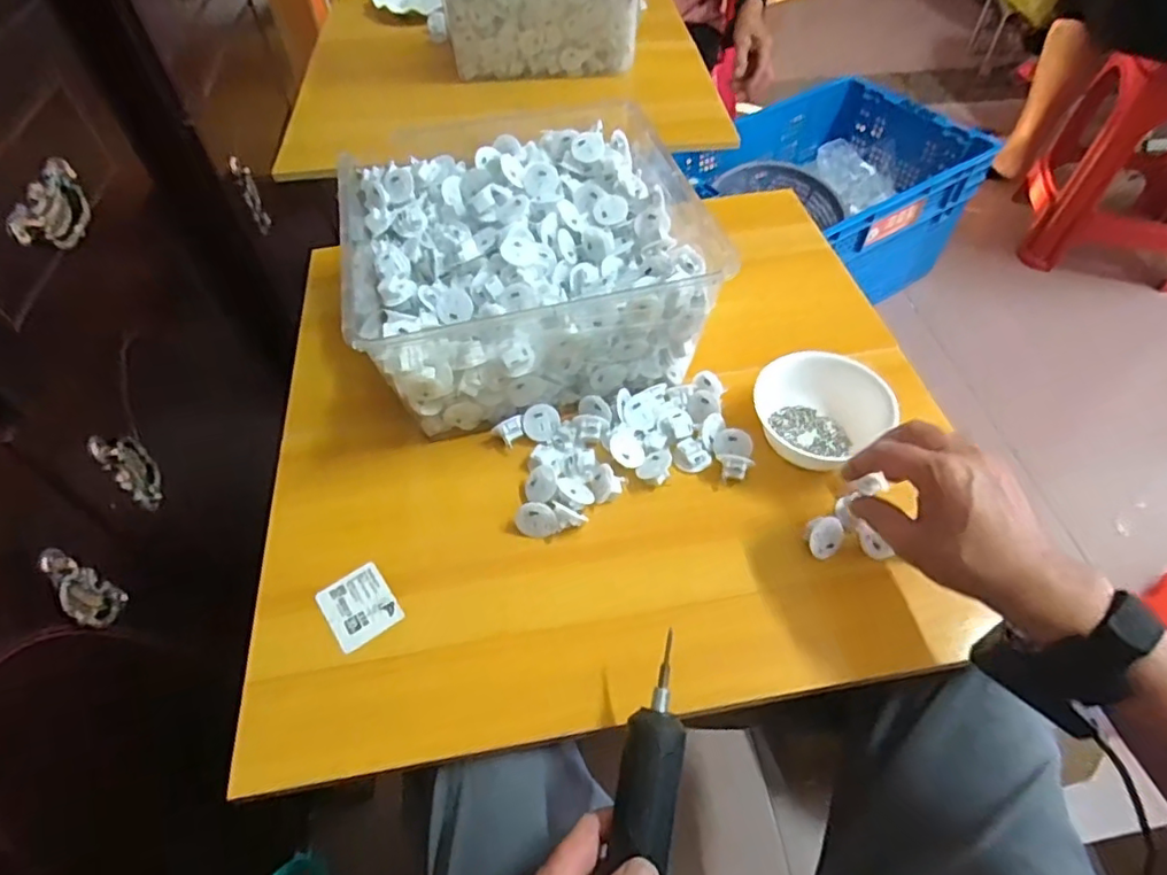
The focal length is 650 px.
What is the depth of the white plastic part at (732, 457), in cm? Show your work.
Endpoints: (732, 427), (732, 481)
Real size ≈ 4.6 cm
Apparent size = 481 - 427 = 54 px
Distance from the camera = focal length × real size / apparent size = 650 × 4.6 / 54 = 55.4 cm
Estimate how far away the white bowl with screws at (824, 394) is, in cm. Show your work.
Endpoints: (754, 408), (899, 408)
Real size ≈ 12.9 cm
Apparent size = 899 - 754 = 145 px
Distance from the camera = focal length × real size / apparent size = 650 × 12.9 / 145 = 57.8 cm
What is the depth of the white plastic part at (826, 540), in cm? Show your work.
Endpoints: (826, 515), (825, 560)
Real size ≈ 3.5 cm
Apparent size = √((826 - 825)² + (560 - 515)²) = 45 px
Distance from the camera = focal length × real size / apparent size = 650 × 3.5 / 45 = 50.6 cm
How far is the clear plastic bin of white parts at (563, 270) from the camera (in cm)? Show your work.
Endpoints: (341, 268), (738, 268)
Real size ≈ 38.4 cm
Apparent size = 738 - 341 = 397 px
Distance from the camera = focal length × real size / apparent size = 650 × 38.4 / 397 = 62.9 cm
